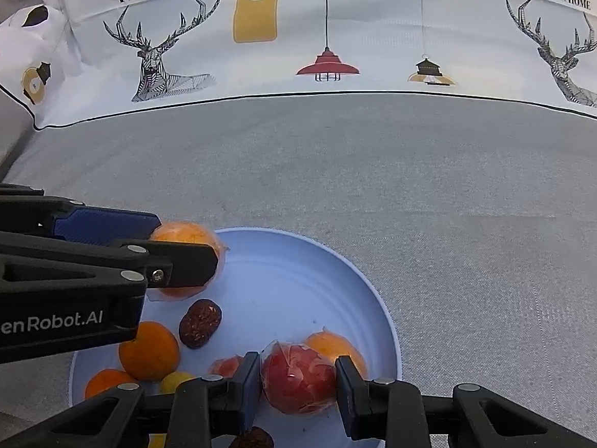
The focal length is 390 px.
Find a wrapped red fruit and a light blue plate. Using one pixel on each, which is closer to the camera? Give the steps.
Wrapped red fruit: pixel (296, 379), depth ≈ 13.2 cm
Light blue plate: pixel (353, 283), depth ≈ 24.2 cm
Depths: 13.2 < 24.2
Closer to the camera: wrapped red fruit
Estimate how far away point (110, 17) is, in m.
0.456
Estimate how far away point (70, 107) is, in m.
0.483
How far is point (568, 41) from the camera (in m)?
0.412
